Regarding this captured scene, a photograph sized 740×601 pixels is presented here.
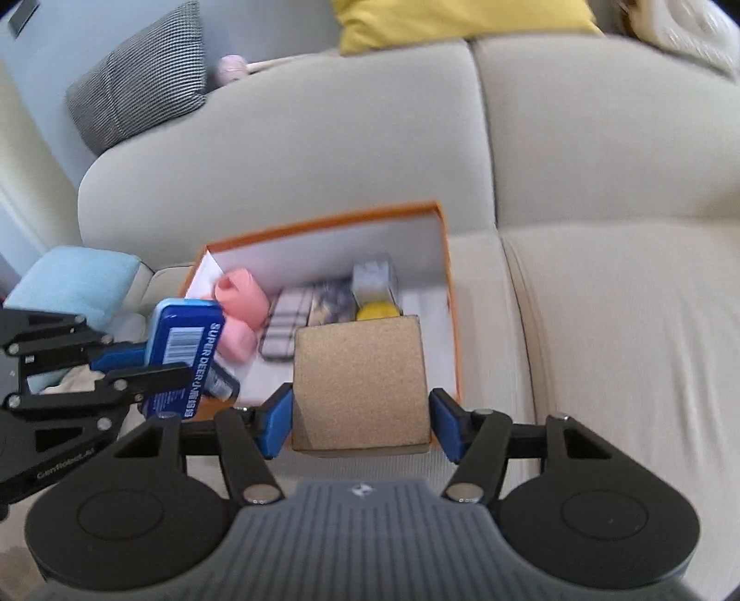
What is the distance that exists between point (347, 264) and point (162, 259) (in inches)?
18.16

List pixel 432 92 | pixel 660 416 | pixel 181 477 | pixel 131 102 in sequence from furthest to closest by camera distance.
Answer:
pixel 131 102
pixel 432 92
pixel 660 416
pixel 181 477

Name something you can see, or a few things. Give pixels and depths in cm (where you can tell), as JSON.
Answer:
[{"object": "plaid flat case", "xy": [285, 326], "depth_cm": 42.0}, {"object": "beige fabric sofa", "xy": [601, 278], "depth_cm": 37.8}, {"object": "pale blue cushion", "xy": [77, 282]}, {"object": "tan cork-textured cube", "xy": [361, 382], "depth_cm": 12.5}, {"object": "small grey box", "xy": [375, 278], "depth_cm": 37.8}, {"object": "houndstooth pillow", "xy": [139, 79], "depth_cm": 41.1}]

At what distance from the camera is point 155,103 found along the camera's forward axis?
17.23 inches

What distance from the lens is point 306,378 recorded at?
0.423 feet

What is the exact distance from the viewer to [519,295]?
398mm

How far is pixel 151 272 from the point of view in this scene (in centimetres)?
67.7

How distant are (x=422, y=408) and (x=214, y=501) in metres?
0.081

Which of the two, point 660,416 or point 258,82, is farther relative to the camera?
point 258,82

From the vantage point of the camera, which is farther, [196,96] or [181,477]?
[196,96]

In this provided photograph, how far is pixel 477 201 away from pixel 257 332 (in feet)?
1.095

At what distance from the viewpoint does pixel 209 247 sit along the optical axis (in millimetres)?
399

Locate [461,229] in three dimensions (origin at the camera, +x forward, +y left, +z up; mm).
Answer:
(446, -120, 120)

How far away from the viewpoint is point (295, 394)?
5.00 inches

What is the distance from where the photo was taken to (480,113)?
352 mm

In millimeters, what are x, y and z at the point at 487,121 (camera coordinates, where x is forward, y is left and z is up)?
(359, -142, 243)

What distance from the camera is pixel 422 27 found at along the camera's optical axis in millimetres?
308

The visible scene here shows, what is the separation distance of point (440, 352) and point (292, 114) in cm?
36.4
